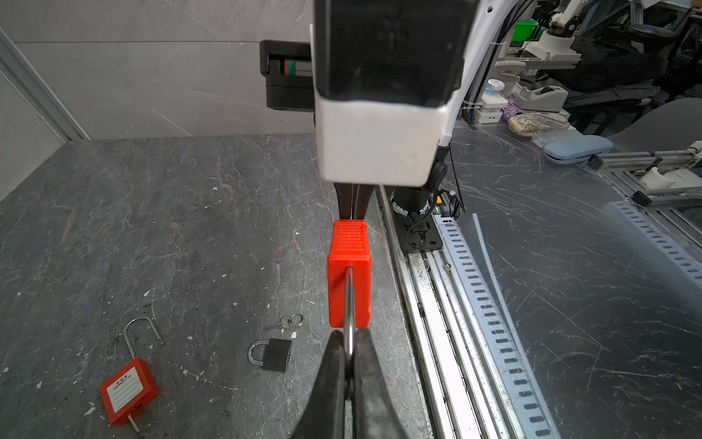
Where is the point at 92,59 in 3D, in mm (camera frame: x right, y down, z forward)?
(-559, -300, 532)

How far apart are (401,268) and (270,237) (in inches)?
8.90

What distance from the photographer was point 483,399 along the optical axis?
288mm

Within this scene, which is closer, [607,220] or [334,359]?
[334,359]

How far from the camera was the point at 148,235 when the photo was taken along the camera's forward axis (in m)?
0.422

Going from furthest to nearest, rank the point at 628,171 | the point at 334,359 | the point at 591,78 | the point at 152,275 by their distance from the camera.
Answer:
1. the point at 591,78
2. the point at 628,171
3. the point at 152,275
4. the point at 334,359

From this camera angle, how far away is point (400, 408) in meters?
0.281

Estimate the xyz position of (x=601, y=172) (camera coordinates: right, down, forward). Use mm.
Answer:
(570, -74, 557)

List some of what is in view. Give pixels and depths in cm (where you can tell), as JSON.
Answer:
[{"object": "small black padlock", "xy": [276, 354], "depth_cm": 30.1}, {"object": "loose key ring", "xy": [289, 322]}, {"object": "counter", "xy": [171, 228], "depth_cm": 43.2}]

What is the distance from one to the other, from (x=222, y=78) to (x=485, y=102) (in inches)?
26.47

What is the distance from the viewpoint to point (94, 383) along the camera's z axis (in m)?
0.288

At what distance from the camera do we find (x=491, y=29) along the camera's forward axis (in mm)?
294

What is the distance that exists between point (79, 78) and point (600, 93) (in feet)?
5.874

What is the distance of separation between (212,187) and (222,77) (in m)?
0.272

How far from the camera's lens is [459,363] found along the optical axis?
0.314 meters

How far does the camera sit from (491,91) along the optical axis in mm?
681

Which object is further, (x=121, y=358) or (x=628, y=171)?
(x=628, y=171)

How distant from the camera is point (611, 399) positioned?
289mm
